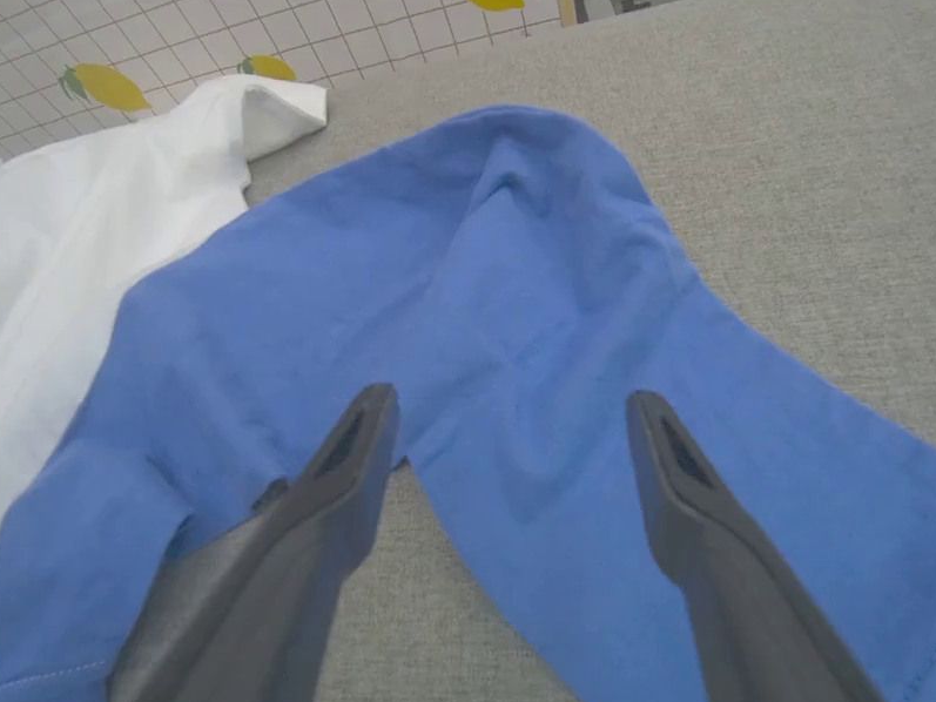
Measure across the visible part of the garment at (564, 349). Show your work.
Physical span ≈ 14.4 cm
Edge pixels: (536, 649), (586, 127)
Apparent span = √((586 - 536)² + (649 - 127)²) = 524 px
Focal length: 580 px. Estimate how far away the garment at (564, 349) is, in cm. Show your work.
Distance = focal length · physical span / apparent span = 580 · 14.4 / 524 = 15.9 cm
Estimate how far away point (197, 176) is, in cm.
27.8
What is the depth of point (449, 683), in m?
0.145
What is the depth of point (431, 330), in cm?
15.5
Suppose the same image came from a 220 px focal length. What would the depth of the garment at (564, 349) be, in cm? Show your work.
Distance = focal length · physical span / apparent span = 220 · 14.4 / 524 = 6.0 cm
